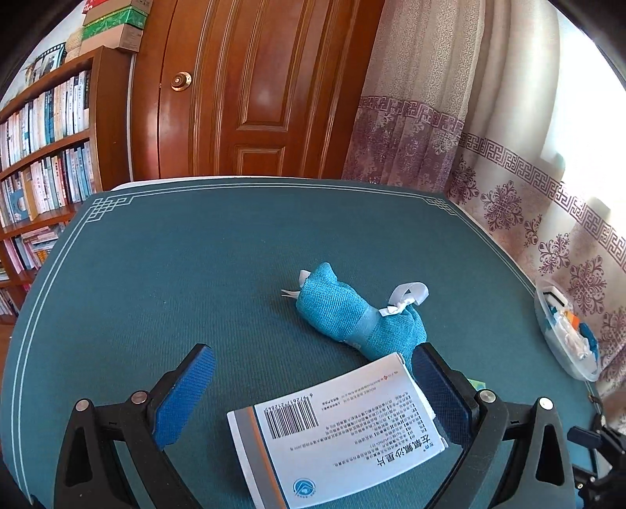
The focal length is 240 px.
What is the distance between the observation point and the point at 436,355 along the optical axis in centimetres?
9.2

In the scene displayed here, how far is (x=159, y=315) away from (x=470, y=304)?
331mm

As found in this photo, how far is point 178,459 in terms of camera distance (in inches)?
3.79

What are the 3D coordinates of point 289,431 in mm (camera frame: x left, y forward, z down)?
(13, 104, 79)

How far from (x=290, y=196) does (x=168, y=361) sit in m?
0.281

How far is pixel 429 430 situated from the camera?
0.306 ft

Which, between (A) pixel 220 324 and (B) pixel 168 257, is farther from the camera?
(B) pixel 168 257

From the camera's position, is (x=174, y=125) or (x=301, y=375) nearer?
(x=301, y=375)

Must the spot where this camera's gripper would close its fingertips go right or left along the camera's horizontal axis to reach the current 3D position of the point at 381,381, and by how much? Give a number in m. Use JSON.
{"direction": "right", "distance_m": 0.035}

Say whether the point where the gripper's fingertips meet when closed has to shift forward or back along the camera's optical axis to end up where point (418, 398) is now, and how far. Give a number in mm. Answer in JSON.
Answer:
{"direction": "back", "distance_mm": 26}

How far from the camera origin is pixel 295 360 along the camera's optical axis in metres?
0.168

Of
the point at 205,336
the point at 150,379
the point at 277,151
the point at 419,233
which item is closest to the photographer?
the point at 150,379

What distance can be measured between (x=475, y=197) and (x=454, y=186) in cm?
9.3

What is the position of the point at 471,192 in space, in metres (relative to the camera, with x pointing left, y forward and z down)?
(-0.392, 0.489, -0.208)

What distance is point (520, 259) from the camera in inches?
14.93

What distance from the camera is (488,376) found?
0.179m

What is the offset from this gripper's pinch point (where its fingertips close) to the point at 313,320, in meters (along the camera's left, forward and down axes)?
(0.001, 0.043, -0.002)

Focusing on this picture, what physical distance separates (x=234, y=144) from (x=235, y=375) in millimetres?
828

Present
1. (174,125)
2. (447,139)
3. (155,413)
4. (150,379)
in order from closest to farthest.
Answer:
1. (155,413)
2. (150,379)
3. (447,139)
4. (174,125)

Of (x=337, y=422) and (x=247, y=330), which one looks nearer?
(x=337, y=422)

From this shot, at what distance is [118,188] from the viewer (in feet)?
0.961

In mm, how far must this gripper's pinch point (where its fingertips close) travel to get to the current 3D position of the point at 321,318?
40

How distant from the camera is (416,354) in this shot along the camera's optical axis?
104 millimetres

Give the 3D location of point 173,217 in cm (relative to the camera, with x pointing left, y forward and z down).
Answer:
(17.9, 26.2, -7.4)

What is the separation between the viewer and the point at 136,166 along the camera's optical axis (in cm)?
65.4

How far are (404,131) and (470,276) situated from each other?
40.8cm

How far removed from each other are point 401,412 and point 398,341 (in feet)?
0.198
